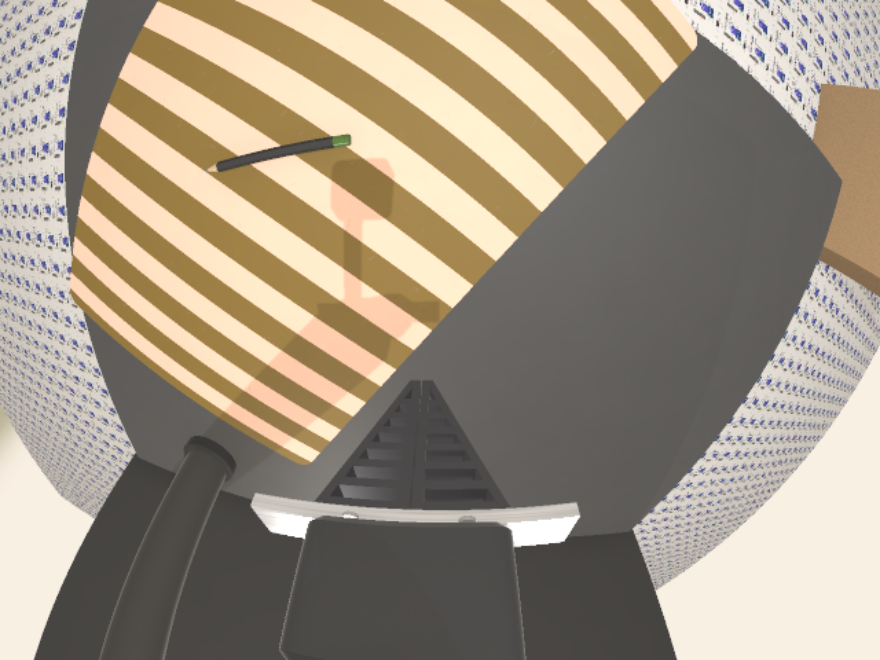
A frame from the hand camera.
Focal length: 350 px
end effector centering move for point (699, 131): 10 inches right; 6 inches up.
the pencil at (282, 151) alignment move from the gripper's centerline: 5 inches left; 4 inches up.
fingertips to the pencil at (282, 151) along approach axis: 6 inches.
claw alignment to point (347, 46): 3 inches left; 7 inches up.
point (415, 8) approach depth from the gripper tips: 7 inches.
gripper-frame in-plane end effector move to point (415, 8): 0 inches left; 9 inches up.
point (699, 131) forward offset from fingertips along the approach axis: 7 inches.
